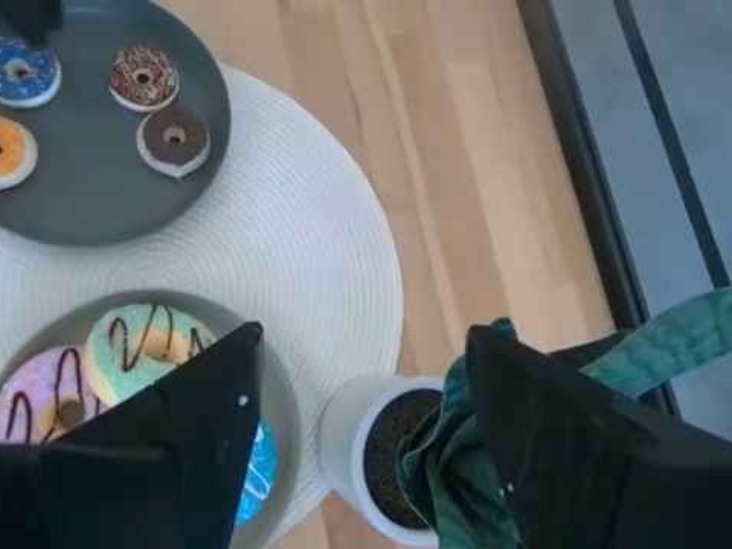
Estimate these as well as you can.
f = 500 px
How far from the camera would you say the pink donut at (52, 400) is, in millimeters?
259 mm.
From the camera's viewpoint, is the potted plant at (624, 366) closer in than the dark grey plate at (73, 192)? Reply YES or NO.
YES.
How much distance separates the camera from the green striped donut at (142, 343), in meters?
0.270 m.
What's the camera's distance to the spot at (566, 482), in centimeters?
7.4 cm.
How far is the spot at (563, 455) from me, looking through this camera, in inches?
2.9 in.
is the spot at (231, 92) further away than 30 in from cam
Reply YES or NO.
NO.
